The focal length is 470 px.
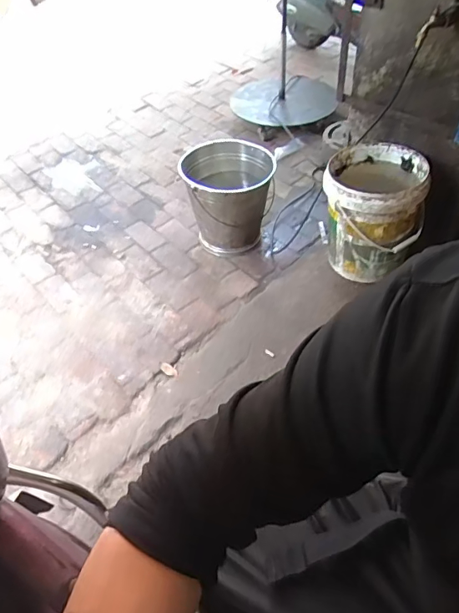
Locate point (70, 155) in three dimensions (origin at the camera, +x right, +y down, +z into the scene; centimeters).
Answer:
(-80.4, -76.1, 239.3)

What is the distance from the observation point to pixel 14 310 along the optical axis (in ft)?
5.51

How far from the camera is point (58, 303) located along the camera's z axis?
66.56 inches

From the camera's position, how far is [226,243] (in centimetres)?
176.7

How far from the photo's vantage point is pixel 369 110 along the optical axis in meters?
1.57

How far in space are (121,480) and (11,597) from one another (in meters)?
0.88

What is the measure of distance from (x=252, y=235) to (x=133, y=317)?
0.52m

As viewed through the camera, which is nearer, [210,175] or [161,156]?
[210,175]

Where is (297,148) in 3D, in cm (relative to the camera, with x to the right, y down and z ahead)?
(31.9, -74.2, 222.2)

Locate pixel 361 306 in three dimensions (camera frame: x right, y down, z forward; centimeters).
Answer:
(7.7, 0.0, 27.6)

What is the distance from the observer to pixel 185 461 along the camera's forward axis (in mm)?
344

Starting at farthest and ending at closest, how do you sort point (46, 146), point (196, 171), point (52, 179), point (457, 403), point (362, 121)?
1. point (46, 146)
2. point (52, 179)
3. point (196, 171)
4. point (362, 121)
5. point (457, 403)

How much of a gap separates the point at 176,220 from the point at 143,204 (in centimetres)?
21.5

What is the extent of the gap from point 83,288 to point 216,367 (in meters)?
0.66

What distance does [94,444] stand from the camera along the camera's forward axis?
4.274 ft

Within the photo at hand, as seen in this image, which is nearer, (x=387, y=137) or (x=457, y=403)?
(x=457, y=403)

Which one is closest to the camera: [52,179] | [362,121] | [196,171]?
[362,121]

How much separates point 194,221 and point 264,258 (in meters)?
0.34

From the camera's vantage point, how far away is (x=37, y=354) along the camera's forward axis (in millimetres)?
1536

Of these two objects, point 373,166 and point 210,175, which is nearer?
point 373,166

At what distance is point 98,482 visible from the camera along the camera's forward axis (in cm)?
121.6

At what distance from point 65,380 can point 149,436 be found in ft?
1.18

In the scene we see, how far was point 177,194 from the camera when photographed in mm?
2114
